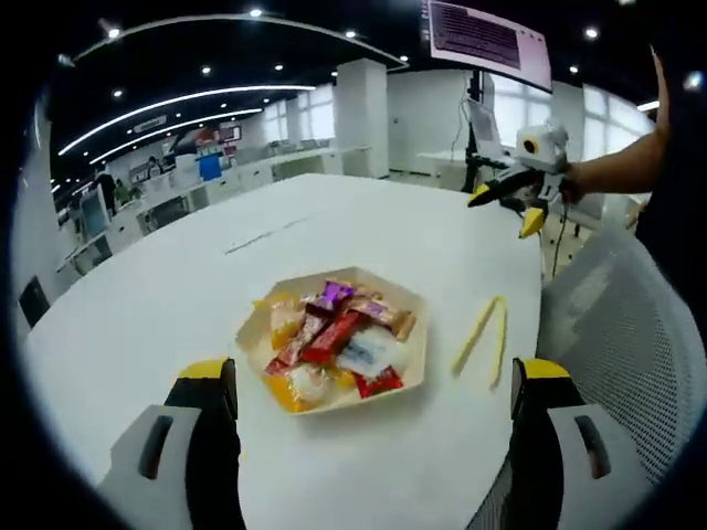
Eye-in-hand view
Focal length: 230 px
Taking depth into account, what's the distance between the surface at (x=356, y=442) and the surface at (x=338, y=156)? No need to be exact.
Just about 348 centimeters.
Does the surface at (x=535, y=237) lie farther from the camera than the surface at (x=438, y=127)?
No
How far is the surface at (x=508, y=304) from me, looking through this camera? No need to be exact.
Approximately 29 centimeters.
